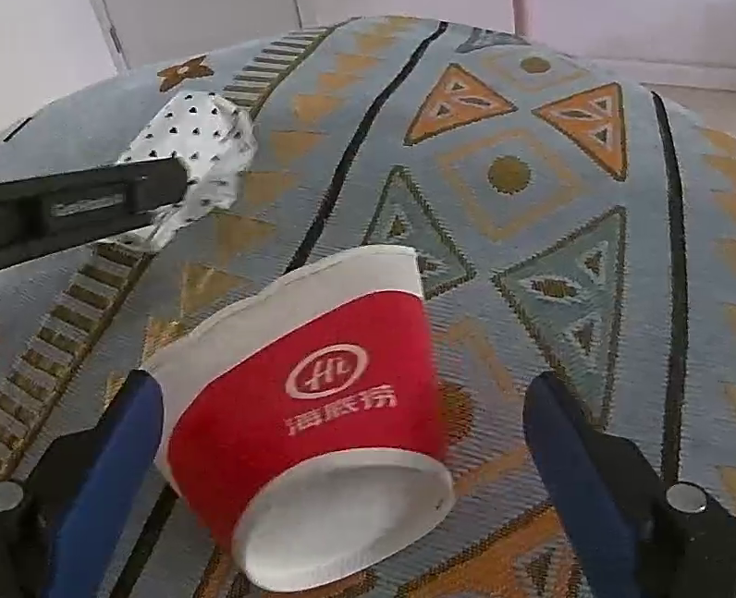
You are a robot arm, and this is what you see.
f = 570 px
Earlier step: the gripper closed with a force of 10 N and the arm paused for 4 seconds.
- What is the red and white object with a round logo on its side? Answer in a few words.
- A paper cup
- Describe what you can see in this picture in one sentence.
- A red and white paper cup lies on its side between two gripper fingers on a blue-grey fabric with geometric patterns, with a black-handled object and a white item with dark spots to the upper left.
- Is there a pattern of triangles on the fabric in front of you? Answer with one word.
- Yes
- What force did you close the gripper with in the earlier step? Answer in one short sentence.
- I closed the gripper with a force of 10 N.
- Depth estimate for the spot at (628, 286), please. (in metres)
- About 0.171 m
